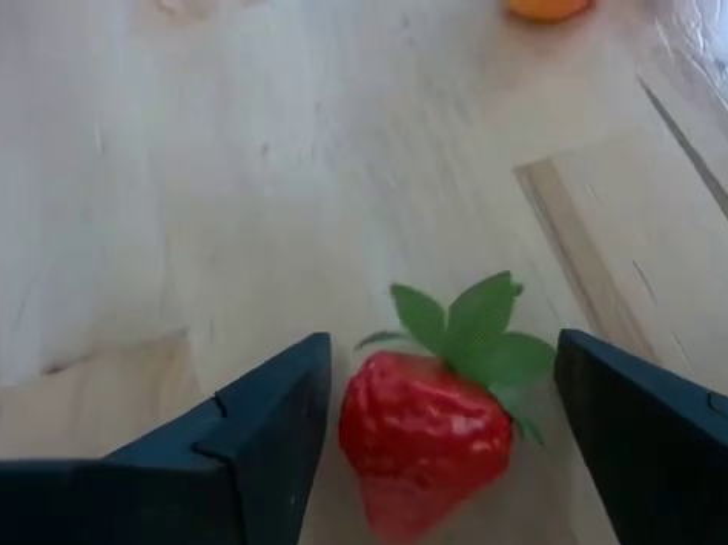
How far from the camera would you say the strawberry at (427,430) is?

3.4 in

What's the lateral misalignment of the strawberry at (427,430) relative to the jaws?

0.3 in to the left

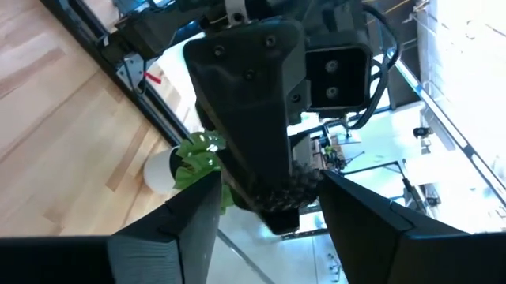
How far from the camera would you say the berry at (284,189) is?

3.6 in

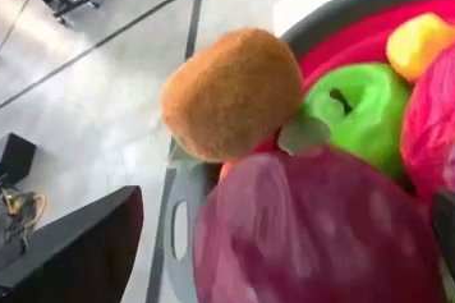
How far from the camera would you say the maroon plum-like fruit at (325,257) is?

3.8 in

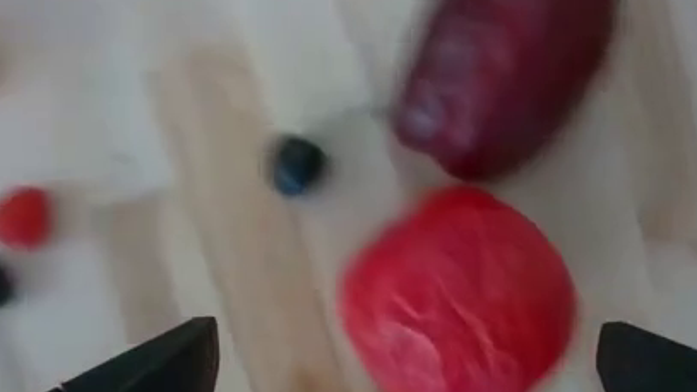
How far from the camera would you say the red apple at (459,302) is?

6.4 in

